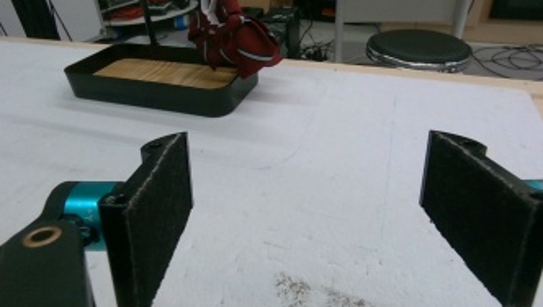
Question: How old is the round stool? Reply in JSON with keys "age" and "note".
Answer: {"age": null, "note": "can't tell the stool's age from a photo"}

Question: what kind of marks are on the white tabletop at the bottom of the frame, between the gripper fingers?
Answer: dark speckled smudges

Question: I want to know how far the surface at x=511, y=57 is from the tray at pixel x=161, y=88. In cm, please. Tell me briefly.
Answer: Around 241.5 cm, point to point.

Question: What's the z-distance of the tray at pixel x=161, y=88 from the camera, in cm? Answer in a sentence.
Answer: It's 33.7 cm away.

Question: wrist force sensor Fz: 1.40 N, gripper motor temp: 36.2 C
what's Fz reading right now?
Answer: 1.40 N

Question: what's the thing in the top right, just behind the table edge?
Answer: It's a round stool with a dark padded seat.

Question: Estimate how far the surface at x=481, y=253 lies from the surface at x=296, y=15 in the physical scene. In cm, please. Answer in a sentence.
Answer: I'd say 190.2 cm.

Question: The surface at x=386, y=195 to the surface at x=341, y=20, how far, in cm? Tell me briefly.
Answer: Somewhere around 170.9 cm.

